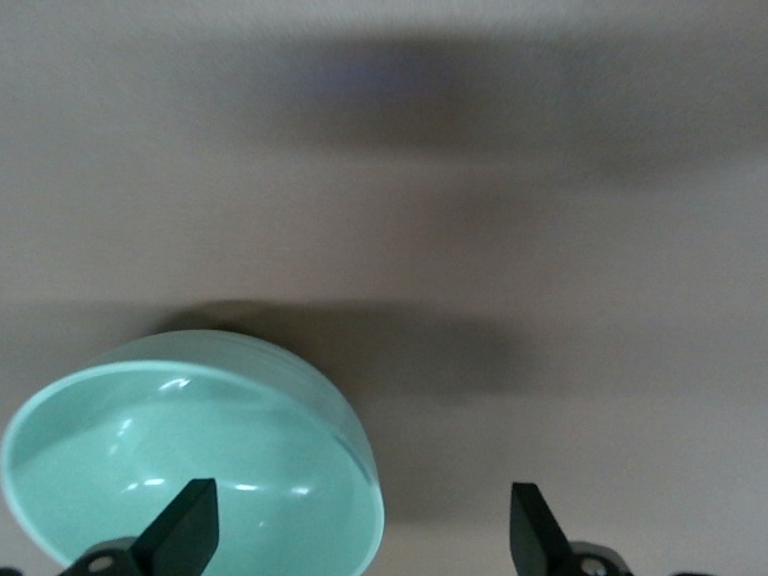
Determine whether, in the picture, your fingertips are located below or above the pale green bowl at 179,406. Below.
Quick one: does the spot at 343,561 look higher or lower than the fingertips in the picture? Lower.
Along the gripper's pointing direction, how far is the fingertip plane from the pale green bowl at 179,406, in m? 0.058 m.
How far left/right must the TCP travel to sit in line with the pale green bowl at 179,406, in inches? 3.4 in left.
